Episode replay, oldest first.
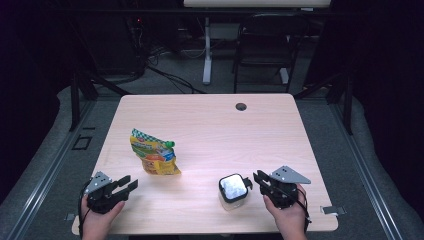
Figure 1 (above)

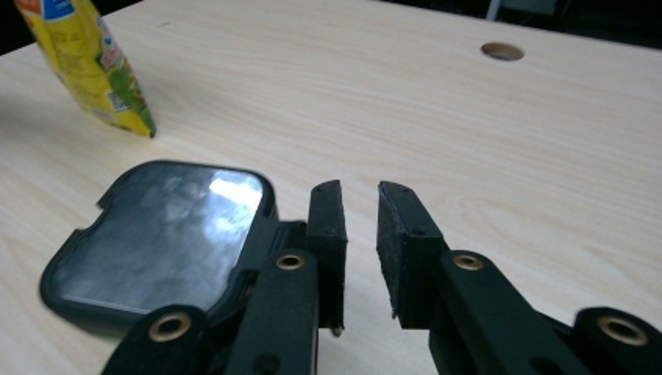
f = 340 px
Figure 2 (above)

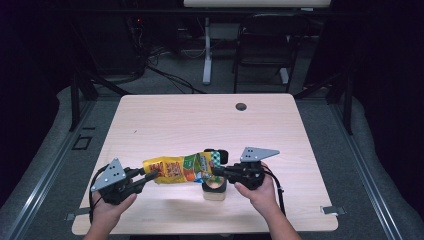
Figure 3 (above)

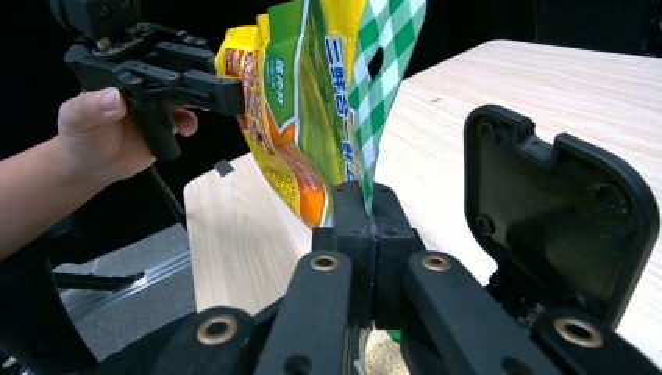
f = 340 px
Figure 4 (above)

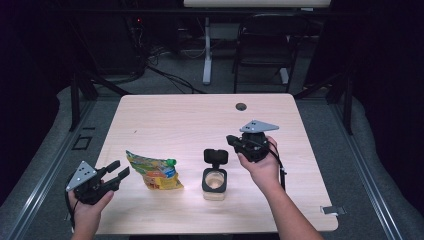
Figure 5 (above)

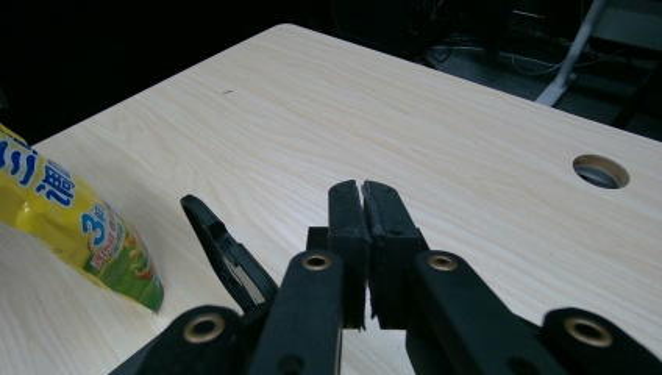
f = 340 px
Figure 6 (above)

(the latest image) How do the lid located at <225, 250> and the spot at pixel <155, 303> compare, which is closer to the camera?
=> The lid located at <225, 250>.
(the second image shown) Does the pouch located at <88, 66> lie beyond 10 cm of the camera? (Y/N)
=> Y.
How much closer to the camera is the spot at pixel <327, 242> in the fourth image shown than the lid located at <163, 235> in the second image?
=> 4.4 cm.
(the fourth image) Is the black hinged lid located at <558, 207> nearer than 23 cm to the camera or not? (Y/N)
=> Y.
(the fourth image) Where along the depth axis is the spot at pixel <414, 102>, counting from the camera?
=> Approximately 50.1 cm.
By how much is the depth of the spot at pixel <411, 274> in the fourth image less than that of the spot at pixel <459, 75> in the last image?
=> 149.2 cm.
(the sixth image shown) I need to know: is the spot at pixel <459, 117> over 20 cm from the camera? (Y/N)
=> Y.
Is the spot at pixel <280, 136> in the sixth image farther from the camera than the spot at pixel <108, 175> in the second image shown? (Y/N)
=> Y.
